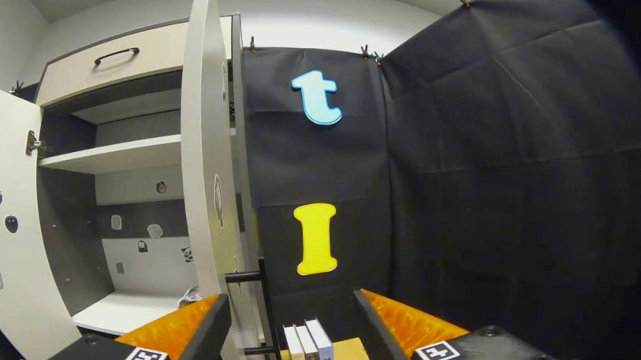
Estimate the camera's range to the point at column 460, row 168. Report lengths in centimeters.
81.7

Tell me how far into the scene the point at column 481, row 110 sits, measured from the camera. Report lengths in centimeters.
71.6

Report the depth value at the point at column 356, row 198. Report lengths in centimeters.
107.8

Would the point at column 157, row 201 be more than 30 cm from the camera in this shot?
Yes.

